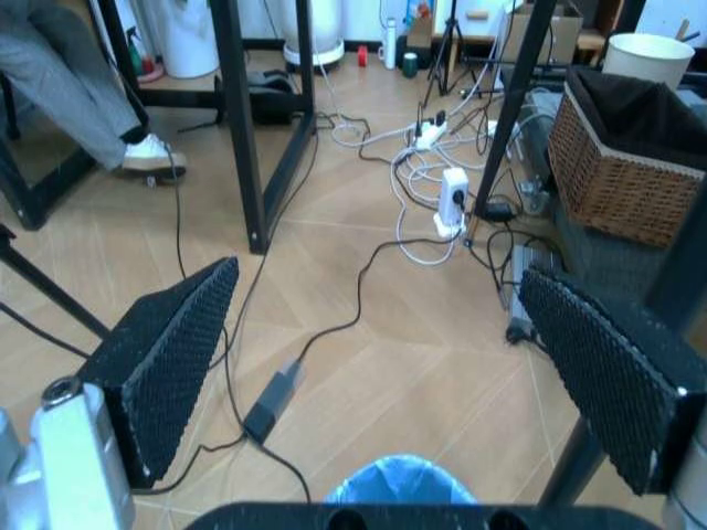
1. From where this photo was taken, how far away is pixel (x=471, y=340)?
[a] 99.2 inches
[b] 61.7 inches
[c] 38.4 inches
[c] 38.4 inches
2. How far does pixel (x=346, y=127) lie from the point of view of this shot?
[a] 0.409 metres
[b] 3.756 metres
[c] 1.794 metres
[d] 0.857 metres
[c] 1.794 metres
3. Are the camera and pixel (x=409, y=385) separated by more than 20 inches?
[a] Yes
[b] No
[a] Yes
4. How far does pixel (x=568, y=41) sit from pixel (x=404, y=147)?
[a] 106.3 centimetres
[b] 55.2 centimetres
[a] 106.3 centimetres
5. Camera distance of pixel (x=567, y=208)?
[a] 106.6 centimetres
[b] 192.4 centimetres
[a] 106.6 centimetres
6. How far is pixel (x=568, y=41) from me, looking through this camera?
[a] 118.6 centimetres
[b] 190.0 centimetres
[b] 190.0 centimetres
